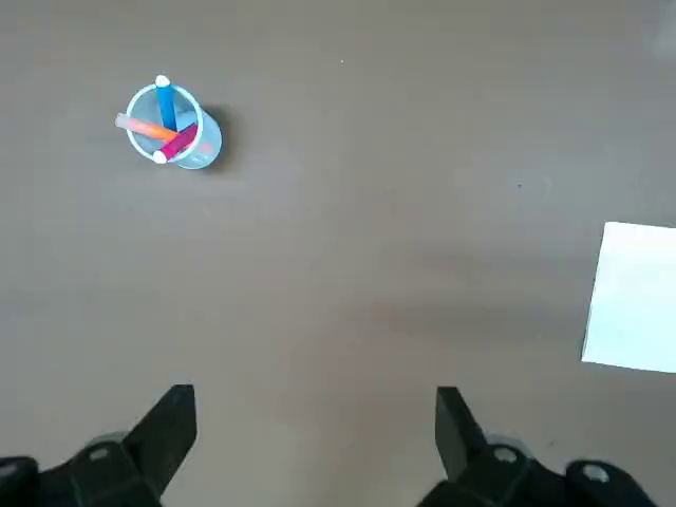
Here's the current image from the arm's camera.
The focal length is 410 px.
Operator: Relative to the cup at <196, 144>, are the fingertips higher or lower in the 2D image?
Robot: lower
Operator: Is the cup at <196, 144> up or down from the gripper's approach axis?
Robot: up
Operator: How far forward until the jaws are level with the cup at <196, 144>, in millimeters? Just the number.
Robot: 347
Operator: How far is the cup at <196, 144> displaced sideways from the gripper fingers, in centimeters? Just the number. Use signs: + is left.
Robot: 16.7
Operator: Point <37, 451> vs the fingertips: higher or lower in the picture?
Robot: lower
